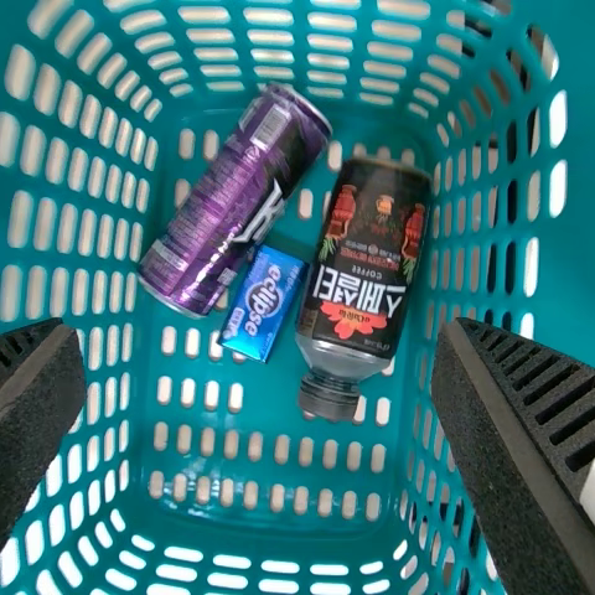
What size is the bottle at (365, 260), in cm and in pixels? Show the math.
True size ≈ 16.1 cm
Opposite edges: (327, 418), (389, 161)
Size in pixels = √((389 - 327)² + (418 - 161)²) = 264 px
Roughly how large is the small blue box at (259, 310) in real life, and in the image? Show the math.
True size ≈ 7.4 cm
Opposite edges: (240, 352), (285, 254)
Size in pixels = √((285 - 240)² + (352 - 254)²) = 108 px
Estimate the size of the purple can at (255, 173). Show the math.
True size ≈ 15.0 cm
Opposite edges: (165, 303), (306, 100)
Size in pixels = √((306 - 165)² + (303 - 100)²) = 247 px
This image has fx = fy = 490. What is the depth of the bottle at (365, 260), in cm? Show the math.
Depth = focal length · true size / size in pixels = 490 · 16.1 / 264 = 29.9 cm
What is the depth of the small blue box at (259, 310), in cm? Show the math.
Depth = focal length · true size / size in pixels = 490 · 7.4 / 108 = 33.6 cm
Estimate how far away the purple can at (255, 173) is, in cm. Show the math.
Depth = focal length · true size / size in pixels = 490 · 15.0 / 247 = 29.8 cm
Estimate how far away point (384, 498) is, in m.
0.355
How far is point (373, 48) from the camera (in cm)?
27.0
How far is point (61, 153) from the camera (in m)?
0.238
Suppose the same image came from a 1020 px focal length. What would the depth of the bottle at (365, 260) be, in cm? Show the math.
Depth = focal length · true size / size in pixels = 1020 · 16.1 / 264 = 62.2 cm
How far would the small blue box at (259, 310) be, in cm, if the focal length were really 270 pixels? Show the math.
Depth = focal length · true size / size in pixels = 270 · 7.4 / 108 = 18.5 cm
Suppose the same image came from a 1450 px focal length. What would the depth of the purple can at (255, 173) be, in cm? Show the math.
Depth = focal length · true size / size in pixels = 1450 · 15.0 / 247 = 88.1 cm
